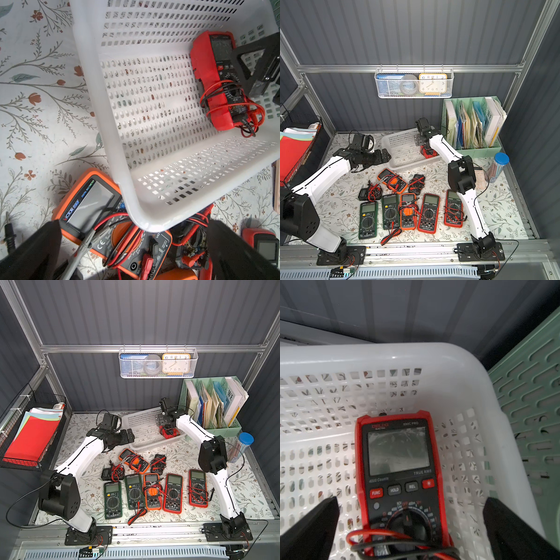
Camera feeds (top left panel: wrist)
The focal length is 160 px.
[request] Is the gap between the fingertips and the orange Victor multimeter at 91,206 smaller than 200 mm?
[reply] yes
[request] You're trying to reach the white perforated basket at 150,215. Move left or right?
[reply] right
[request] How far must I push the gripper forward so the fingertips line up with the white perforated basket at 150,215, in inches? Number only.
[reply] 1.9
